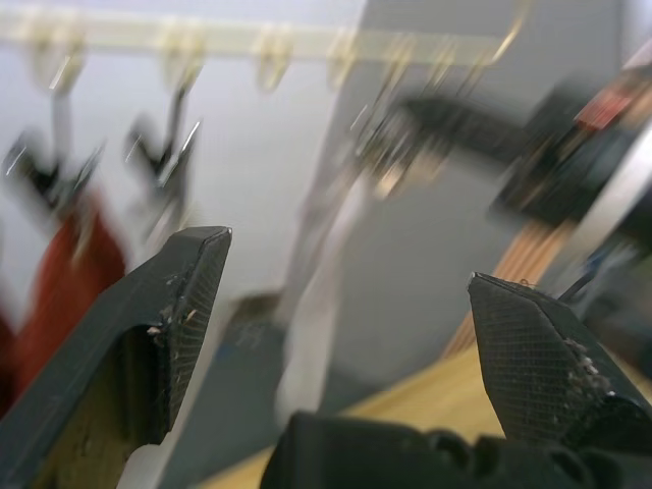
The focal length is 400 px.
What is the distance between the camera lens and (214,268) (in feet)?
0.29

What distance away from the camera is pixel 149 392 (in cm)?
6.6

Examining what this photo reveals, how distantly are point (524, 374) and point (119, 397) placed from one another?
0.236 feet

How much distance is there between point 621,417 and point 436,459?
32mm

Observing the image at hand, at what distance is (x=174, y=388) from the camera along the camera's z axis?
0.07m

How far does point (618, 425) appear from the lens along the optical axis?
2.43 inches

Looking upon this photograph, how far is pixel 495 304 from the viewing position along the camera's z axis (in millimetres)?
92

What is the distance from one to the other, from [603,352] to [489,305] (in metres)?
0.03

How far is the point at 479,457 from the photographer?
0.06 meters

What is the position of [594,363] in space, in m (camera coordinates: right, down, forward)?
(0.046, 0.020, 0.068)

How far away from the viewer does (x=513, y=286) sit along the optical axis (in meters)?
0.09

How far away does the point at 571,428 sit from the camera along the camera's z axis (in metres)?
0.07

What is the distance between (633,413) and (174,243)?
8.7 centimetres

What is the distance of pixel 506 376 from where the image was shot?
82mm

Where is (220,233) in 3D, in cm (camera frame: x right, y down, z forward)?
(-2.6, -0.3, 9.7)

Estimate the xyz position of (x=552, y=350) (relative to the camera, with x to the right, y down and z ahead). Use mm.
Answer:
(42, 20, 74)

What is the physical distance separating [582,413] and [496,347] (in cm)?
2.4
